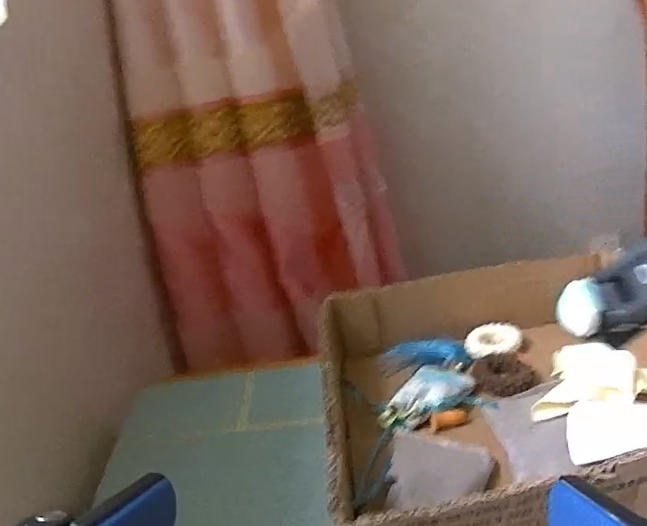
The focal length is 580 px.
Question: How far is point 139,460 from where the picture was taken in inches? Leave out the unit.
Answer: 16.4

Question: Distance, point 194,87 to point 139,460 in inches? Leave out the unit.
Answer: 17.7

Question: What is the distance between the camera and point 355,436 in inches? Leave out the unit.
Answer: 15.1

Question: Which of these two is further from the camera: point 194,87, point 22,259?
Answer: point 194,87

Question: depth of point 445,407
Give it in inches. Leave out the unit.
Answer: 14.8

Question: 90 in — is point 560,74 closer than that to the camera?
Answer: Yep.

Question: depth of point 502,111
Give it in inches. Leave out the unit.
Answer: 43.3

